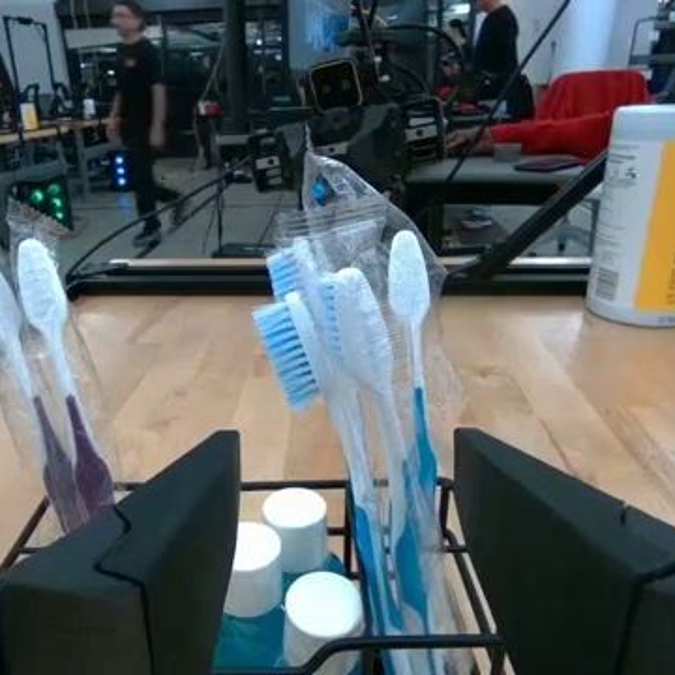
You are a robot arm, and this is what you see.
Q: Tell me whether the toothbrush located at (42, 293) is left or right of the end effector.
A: The lateral correction needed for the toothbrush located at (42, 293) is to the left.
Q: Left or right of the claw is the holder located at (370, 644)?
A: From the hand's current position, the holder located at (370, 644) is to the right.
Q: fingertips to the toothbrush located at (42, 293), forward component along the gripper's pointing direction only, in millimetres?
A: Moving straight along its axis, the tool tip reaches the level of the toothbrush located at (42, 293) after 96 millimetres.
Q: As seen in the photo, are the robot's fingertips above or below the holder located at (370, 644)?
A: In the photo, the robot's fingertips are above the holder located at (370, 644).
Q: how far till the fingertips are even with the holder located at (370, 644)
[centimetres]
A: The gripper's remaining advance to be level with the holder located at (370, 644) is 2.7 centimetres.
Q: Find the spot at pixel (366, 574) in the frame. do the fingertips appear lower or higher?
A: In the frame, the fingertips appear higher than the spot at pixel (366, 574).
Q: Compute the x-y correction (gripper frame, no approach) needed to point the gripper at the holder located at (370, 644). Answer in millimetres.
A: The in-plane displacement from the gripper axis to the holder located at (370, 644) amounts to 12 millimetres to the right and 74 millimetres down.
